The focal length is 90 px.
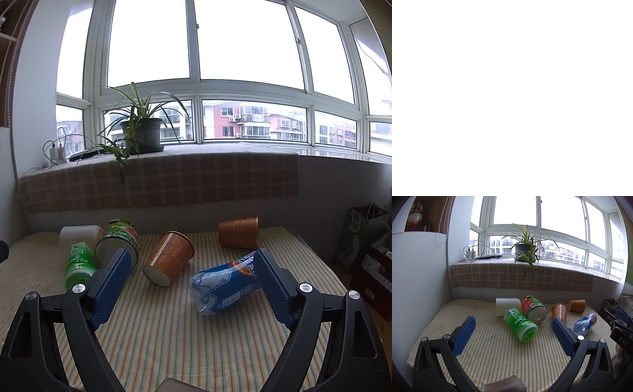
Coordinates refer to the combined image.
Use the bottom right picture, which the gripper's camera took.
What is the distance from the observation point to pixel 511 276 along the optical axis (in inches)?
18.27

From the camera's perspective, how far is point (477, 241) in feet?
3.180

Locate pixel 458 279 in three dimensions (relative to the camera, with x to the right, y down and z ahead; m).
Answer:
(-0.315, -0.072, 0.465)

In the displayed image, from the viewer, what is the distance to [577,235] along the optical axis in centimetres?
99.8

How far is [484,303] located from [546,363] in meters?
0.377

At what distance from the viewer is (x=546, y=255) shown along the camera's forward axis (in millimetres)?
1164

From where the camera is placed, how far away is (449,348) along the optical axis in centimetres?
5.0

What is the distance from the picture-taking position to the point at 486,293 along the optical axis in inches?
19.66

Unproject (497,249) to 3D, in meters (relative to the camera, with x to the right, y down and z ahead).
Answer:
(-0.207, -0.566, 1.139)

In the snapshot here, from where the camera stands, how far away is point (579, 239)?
100.8 cm

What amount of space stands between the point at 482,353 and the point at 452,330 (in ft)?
0.475

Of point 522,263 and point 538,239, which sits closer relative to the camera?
point 522,263

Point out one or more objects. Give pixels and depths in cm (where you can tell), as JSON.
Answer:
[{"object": "green cup", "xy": [521, 325], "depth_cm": 24.3}, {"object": "red-and-green cup", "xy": [534, 309], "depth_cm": 29.9}, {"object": "striped table", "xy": [490, 346], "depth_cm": 23.0}, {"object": "orange cups", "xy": [559, 311], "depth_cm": 31.1}, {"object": "white wall", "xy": [419, 279]}, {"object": "white cup", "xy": [507, 306], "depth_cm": 34.0}]

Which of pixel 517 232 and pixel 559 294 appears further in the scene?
pixel 517 232

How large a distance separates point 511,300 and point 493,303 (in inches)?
5.50

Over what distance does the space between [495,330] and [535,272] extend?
0.330 meters

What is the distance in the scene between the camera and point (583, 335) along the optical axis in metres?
0.218
